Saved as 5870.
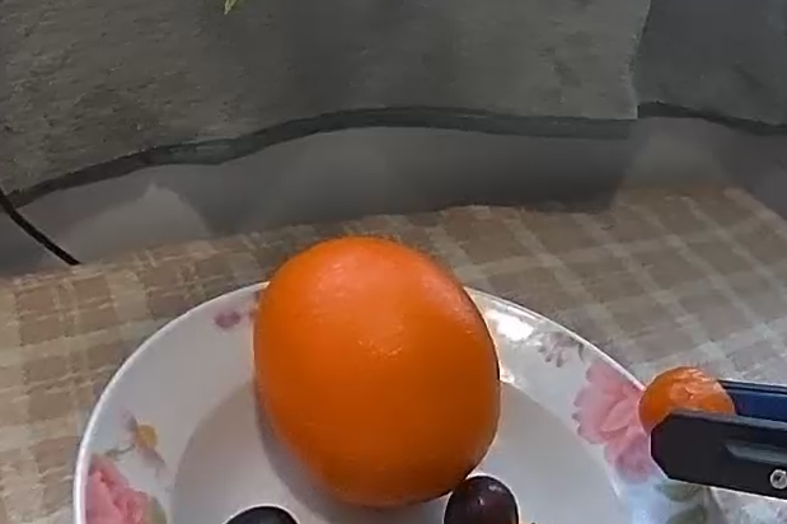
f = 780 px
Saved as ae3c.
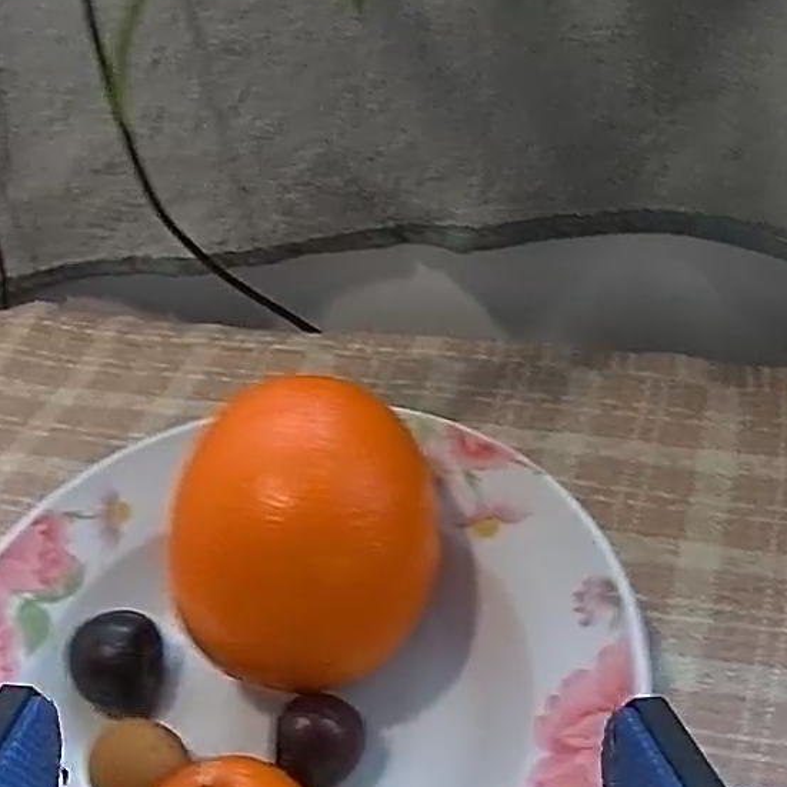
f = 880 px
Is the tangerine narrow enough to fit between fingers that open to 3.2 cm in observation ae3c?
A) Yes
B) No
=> B)
